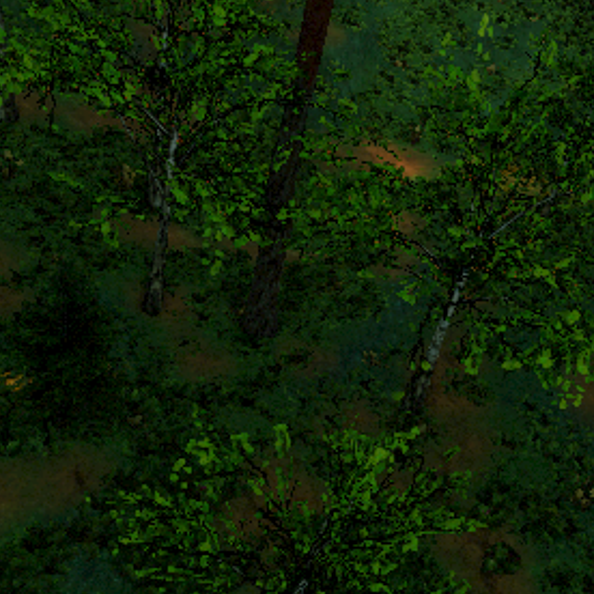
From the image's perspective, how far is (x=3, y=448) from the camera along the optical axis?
1242 cm

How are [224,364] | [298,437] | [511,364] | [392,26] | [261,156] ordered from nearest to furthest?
[511,364] → [298,437] → [224,364] → [261,156] → [392,26]

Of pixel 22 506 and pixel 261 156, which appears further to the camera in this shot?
pixel 261 156

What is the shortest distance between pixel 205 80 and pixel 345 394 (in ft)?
23.7

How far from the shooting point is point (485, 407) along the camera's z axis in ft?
50.4

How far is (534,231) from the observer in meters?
14.1

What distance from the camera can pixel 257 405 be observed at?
1482 centimetres

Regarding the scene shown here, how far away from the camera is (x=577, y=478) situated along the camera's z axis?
42.9ft

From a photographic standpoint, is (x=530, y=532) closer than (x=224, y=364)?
Yes

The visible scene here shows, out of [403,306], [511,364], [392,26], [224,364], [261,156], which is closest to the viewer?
[511,364]

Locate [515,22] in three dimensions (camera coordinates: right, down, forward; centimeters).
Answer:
(875, -1055, 2776)

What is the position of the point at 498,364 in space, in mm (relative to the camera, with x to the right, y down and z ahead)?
(4990, 1702, 16296)

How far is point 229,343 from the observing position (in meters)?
16.4

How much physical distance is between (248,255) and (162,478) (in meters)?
8.09

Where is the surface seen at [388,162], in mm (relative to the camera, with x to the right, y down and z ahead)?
(3307, -4452, 24216)

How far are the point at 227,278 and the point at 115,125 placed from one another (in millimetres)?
6511

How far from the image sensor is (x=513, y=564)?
12.0 m

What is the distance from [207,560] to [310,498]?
4.99 metres

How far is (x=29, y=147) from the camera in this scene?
781 inches

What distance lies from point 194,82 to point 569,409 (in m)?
10.4

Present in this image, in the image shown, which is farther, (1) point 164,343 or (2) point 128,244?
(2) point 128,244

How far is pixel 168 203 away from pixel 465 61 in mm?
17091

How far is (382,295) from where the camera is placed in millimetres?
18673
